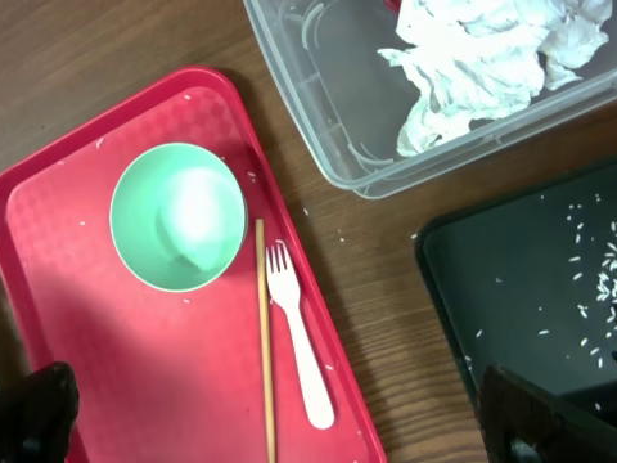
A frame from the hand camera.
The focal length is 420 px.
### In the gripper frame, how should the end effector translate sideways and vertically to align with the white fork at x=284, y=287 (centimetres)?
Move the gripper 0.6 centimetres right and 11.9 centimetres down.

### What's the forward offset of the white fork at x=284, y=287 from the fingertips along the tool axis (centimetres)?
About 22.9 centimetres.

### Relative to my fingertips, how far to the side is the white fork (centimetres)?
Looks like 0.6 centimetres right.

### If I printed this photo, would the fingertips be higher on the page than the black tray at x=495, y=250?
No.

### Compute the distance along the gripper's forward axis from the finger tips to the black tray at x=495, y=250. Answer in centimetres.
About 21.5 centimetres along the axis.

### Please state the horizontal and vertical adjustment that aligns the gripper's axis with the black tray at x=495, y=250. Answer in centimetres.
The alignment correction needed for the black tray at x=495, y=250 in the gripper frame is 16.8 centimetres right and 7.6 centimetres down.

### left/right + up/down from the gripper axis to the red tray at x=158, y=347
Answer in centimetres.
Aligning the claw with the red tray at x=158, y=347 in the tool frame takes 11.2 centimetres left and 19.2 centimetres down.

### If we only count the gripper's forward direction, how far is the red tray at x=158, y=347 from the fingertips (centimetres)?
Something like 23.8 centimetres.

